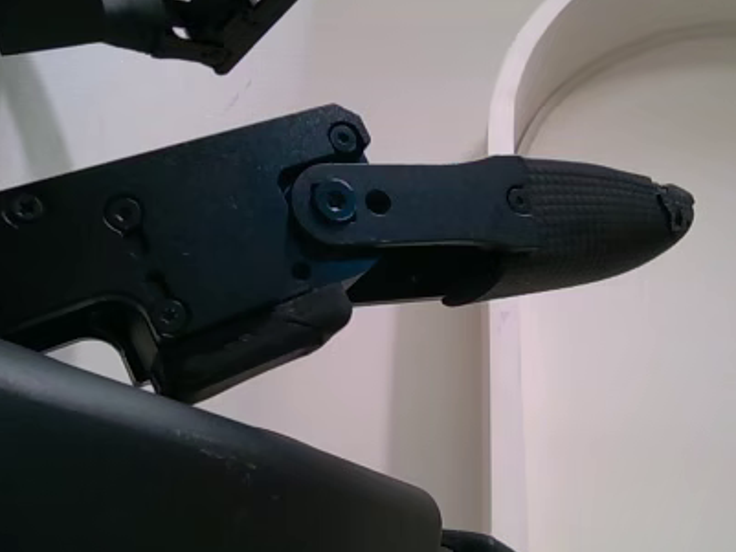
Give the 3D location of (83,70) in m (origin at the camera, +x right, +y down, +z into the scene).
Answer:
(-0.154, -0.111, 0.400)

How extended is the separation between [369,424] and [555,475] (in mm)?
259

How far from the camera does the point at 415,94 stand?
126.0 centimetres

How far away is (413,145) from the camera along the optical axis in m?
1.215

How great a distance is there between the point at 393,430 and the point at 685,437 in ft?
1.267

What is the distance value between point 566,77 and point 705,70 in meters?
0.241

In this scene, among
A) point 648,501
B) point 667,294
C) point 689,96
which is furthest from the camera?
point 689,96

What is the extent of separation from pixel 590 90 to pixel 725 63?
0.240m

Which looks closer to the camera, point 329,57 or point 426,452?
point 426,452

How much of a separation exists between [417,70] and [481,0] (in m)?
0.196

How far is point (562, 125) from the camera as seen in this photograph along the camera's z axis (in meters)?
1.184

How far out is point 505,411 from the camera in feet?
2.715

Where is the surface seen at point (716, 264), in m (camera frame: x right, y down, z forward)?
(0.508, -0.016, 1.037)

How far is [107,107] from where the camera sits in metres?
0.428

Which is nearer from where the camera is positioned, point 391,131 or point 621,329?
point 621,329

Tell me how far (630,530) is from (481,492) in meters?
0.189

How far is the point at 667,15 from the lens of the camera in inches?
47.30

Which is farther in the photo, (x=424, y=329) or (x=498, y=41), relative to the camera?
(x=498, y=41)

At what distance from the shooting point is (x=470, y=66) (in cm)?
127.4

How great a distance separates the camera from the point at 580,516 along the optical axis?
0.883 m

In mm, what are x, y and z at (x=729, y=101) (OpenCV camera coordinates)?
(594, -287, 1180)

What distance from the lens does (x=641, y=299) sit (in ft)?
3.348

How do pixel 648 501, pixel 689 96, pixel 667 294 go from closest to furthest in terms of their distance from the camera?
pixel 648 501 → pixel 667 294 → pixel 689 96
